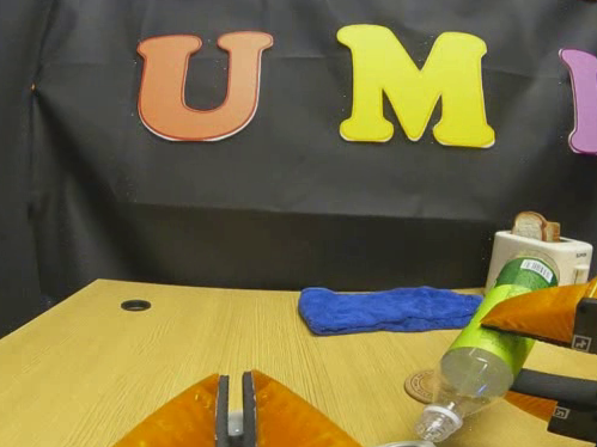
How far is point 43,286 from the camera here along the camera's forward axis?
0.77m

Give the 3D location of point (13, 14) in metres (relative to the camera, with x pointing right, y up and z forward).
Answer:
(-0.654, 0.586, 0.595)

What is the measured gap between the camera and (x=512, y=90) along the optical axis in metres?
0.72

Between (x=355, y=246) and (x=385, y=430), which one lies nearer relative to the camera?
(x=385, y=430)

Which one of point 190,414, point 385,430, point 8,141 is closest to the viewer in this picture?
point 190,414

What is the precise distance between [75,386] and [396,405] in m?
0.35

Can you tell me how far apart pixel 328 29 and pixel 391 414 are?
80.2cm

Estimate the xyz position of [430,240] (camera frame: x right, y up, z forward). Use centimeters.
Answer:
(27.3, -4.0, 75.7)

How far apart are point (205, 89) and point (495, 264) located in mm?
735

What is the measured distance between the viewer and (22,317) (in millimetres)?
708

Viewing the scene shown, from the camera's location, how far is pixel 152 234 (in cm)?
76.9

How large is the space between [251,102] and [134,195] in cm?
33.7

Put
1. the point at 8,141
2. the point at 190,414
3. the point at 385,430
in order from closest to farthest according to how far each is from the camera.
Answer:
the point at 190,414
the point at 385,430
the point at 8,141

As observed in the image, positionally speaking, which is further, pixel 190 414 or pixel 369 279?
pixel 369 279

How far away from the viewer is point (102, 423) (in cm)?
27.3

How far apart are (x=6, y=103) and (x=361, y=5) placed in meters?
0.85

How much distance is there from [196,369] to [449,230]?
57.8cm

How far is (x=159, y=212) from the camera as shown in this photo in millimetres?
761

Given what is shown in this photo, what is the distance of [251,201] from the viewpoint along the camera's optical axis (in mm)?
757

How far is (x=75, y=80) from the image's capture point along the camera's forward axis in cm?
73.2

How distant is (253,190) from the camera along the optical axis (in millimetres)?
757

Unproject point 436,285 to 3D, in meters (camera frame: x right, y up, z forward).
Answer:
(0.298, -0.147, 0.774)
